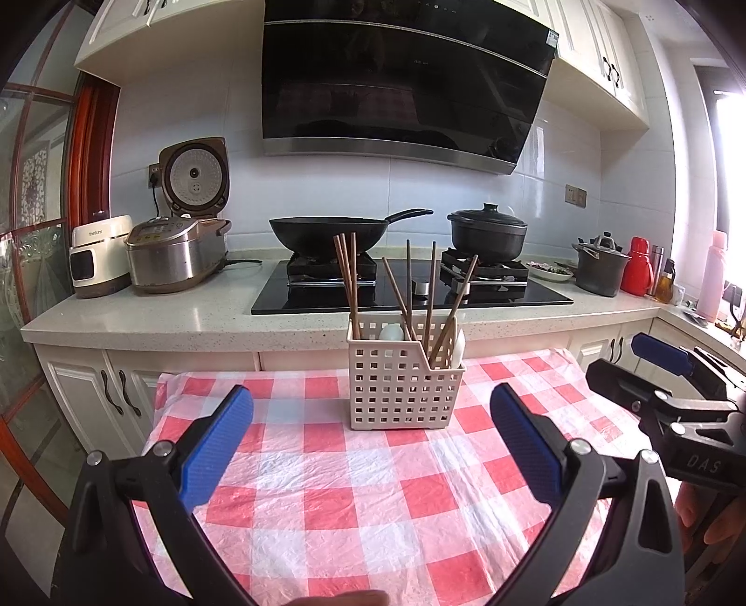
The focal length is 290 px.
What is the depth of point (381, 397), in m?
0.357
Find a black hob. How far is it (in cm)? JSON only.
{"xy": [275, 297], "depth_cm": 58.4}
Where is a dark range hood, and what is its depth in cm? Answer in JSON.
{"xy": [444, 83], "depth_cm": 66.2}
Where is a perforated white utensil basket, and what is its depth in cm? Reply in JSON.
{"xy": [395, 388], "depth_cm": 35.1}
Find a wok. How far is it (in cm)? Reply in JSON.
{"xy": [309, 236], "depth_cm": 61.8}
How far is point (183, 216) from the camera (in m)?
0.600
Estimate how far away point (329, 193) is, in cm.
94.9
